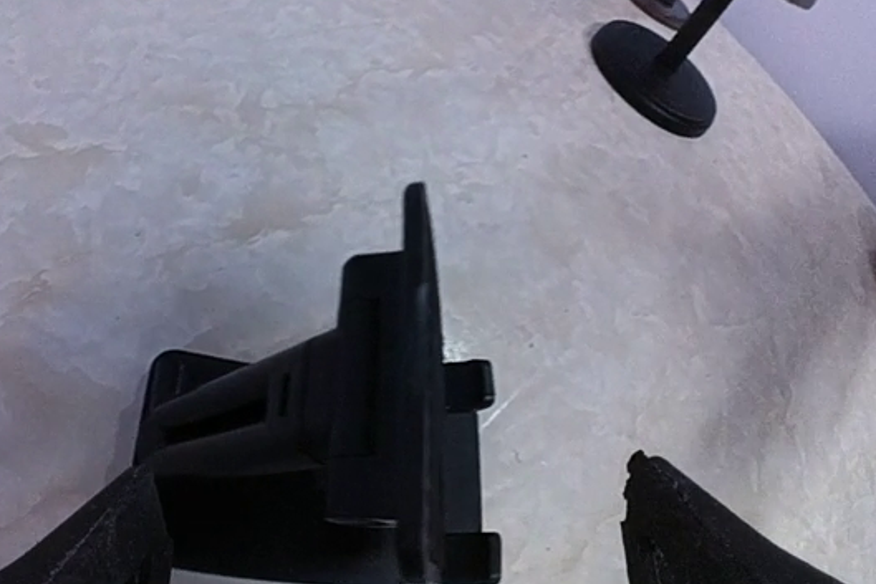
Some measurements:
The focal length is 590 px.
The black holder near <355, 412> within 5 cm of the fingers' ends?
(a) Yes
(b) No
a

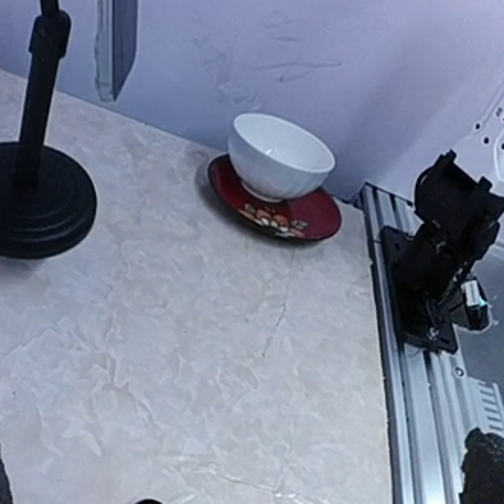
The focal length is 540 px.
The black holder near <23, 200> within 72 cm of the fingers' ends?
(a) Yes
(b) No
a

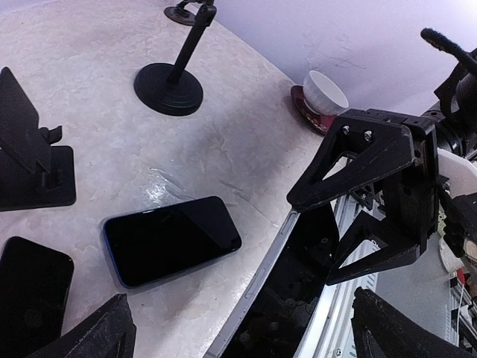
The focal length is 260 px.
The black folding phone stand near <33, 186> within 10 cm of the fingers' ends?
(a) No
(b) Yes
a

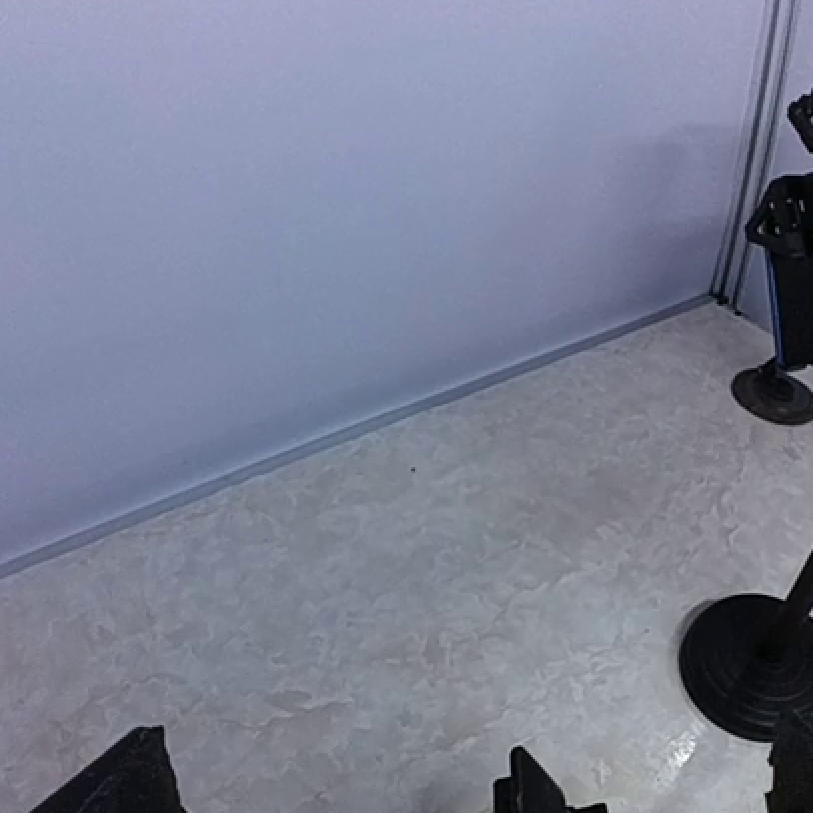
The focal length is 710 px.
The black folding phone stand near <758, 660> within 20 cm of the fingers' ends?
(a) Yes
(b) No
b

